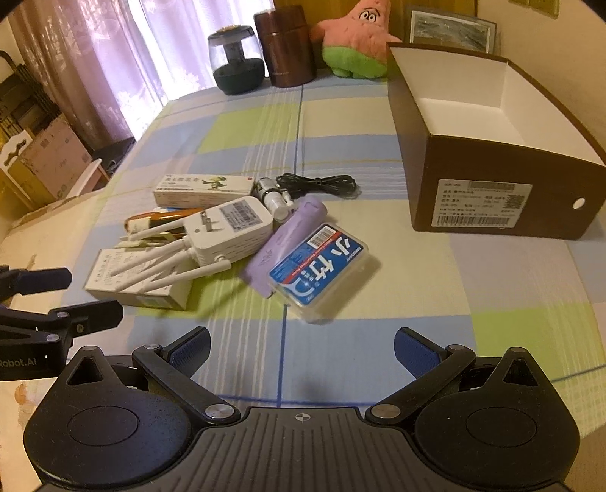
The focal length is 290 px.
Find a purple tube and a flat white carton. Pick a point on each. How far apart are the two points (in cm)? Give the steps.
Purple tube: pixel (288, 242), depth ≈ 28.0 cm
Flat white carton: pixel (133, 280), depth ≈ 24.8 cm
Gap across the image ≈ 16.0 cm
Depth gap = 28.0 − 24.8 = 3.2 cm
Straight-line distance = √(gap across the image² + depth gap²) = √(16.0² + 3.2²) = 16.3 cm
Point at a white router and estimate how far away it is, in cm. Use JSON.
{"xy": [224, 231], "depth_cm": 27.0}
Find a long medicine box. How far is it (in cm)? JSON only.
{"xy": [205, 187], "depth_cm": 31.9}
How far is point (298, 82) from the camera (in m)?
0.541
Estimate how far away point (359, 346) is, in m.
0.230
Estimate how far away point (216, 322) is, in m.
0.265
